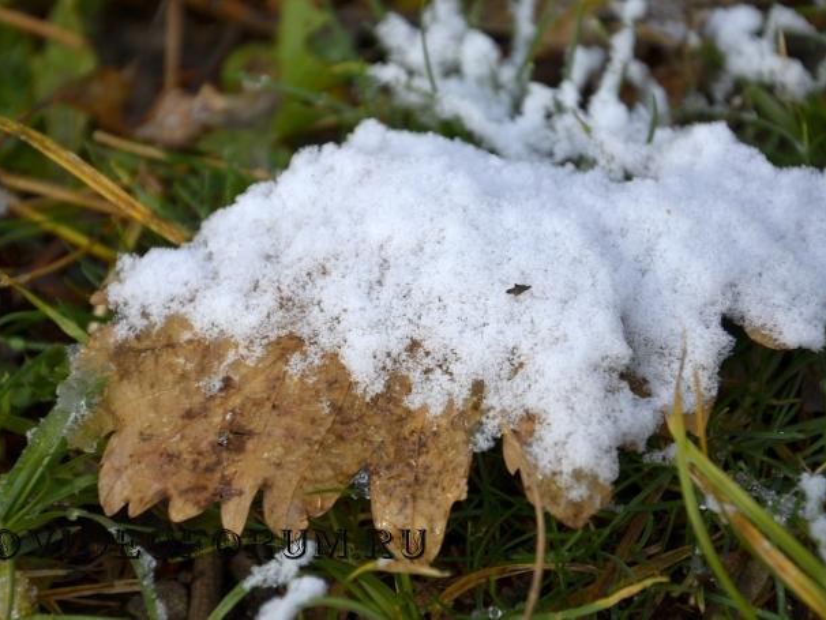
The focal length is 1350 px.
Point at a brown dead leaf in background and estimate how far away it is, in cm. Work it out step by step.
Location: (285, 440)
Edge pixels: (101, 408), (608, 493)
Apparent size = √((608 - 101)² + (493 - 408)²) = 514 px
Real size ≈ 7.2 cm
Distance from the camera = focal length × real size / apparent size = 1350 × 7.2 / 514 = 18.9 cm
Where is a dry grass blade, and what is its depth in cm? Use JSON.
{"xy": [81, 173], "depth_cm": 22.5}
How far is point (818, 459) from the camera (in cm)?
19.8
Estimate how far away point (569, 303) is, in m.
0.190
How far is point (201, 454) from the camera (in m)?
0.190
